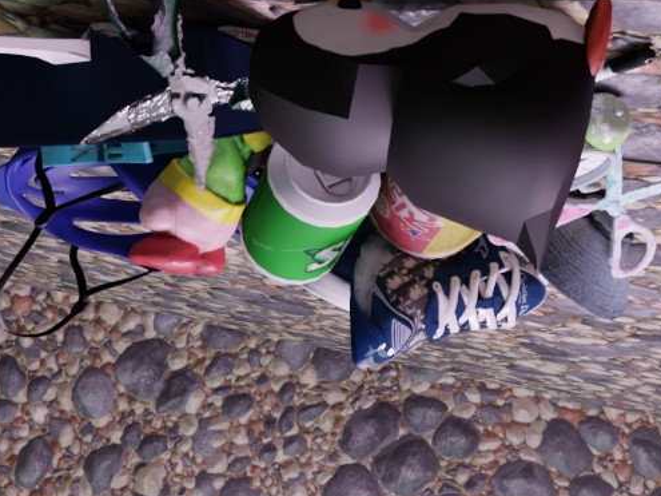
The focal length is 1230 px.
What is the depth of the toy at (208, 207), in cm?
98.5
